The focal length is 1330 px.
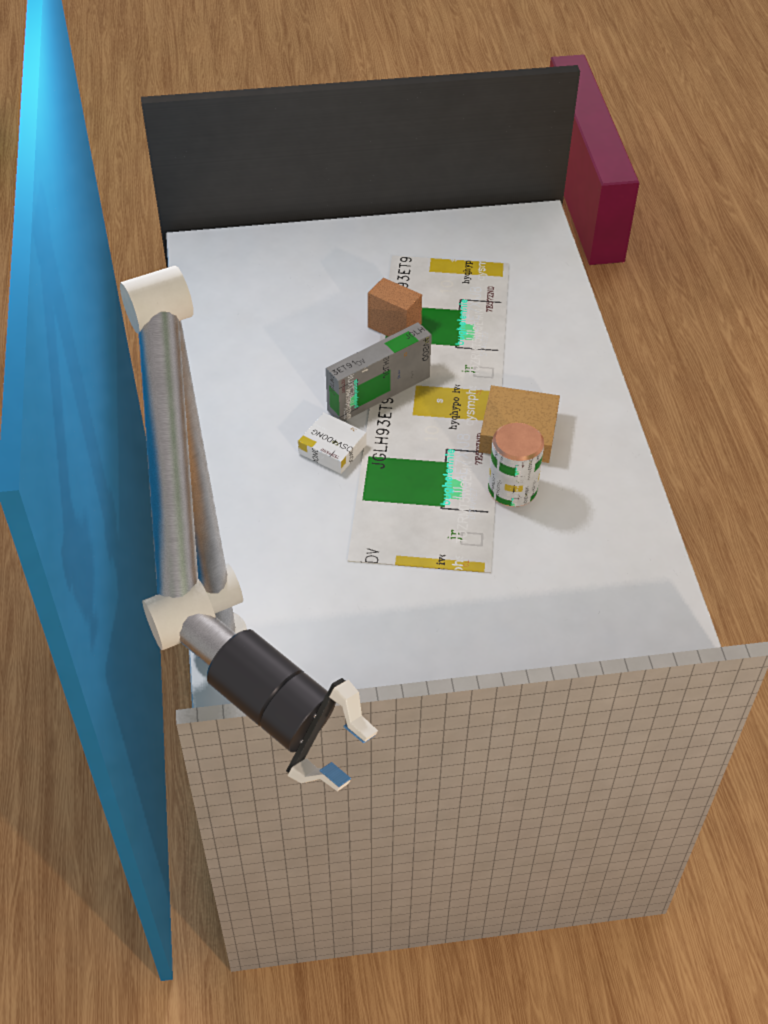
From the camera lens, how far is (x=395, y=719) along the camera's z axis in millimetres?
1651

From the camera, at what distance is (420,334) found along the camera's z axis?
6.789 ft

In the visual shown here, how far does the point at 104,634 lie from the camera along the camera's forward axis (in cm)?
176.0

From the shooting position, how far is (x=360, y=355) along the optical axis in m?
2.038

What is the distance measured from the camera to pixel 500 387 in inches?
81.56

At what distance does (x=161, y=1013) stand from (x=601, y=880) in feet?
2.439

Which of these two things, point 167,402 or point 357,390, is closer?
point 167,402

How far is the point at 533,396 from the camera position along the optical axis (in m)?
2.059

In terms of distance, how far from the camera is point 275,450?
2.042 m

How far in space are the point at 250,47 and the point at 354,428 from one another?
2363 millimetres

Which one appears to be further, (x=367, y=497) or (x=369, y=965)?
(x=369, y=965)

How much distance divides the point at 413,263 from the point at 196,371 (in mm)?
445

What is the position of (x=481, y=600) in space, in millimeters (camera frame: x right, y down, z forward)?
(137, 124, 1862)

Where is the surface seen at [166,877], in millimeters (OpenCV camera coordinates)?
(-369, 620, 2256)

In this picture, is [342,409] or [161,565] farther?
[342,409]

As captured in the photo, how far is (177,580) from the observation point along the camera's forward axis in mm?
1349

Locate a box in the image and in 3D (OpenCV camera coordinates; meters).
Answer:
(392,307), at (0.014, -0.331, 2.148)

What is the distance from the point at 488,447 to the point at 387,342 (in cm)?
22.7
